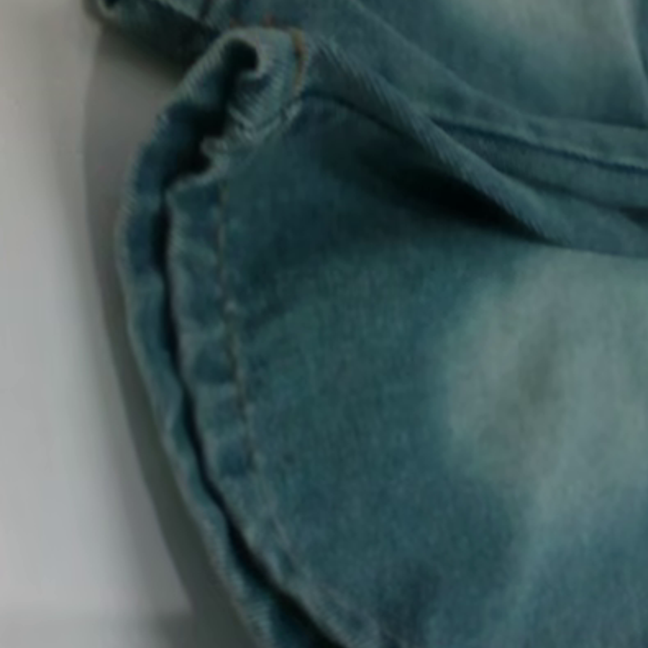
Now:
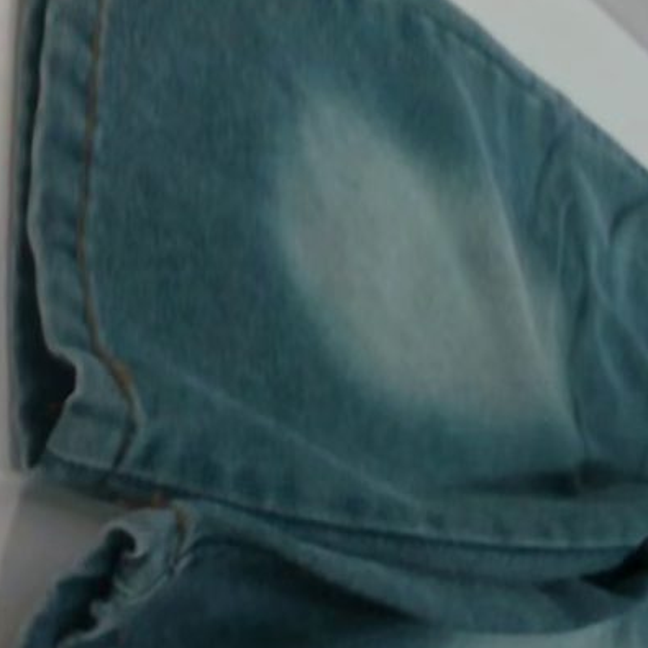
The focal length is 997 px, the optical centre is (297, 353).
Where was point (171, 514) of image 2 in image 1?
[287, 36]
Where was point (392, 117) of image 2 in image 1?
out of view
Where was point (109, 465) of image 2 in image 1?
[195, 12]
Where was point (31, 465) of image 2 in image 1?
[110, 4]
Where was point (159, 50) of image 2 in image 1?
out of view
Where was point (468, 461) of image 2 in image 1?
[546, 101]
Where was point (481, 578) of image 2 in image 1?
[577, 193]
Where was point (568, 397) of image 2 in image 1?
[639, 54]
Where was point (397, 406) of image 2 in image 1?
[477, 27]
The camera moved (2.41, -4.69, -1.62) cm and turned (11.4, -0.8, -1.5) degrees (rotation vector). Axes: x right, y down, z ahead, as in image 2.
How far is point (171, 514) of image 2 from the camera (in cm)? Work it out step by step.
In image 1: (287, 36)
Lens distortion: small
With the camera's turn undone = (287, 36) rotated by (-11.4, 0.8, 1.5) degrees = (307, 244)
Shift in y = 244 - 514 = -270 px
Pixels from centre = 244 - 353 = -109 px
Depth = (focal length * move down - pixels from centre * move ahead) / shift = (997 * (-4.69) - (-109) * (-1.62)) / (-270) = (-4675.93 - 176.58) / (-270) = -4852.51 / (-270) = 18.0 cm
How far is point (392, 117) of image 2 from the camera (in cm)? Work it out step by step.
In image 1: out of view, so can't triangulate
Depth by eye ≈ 32.9 cm
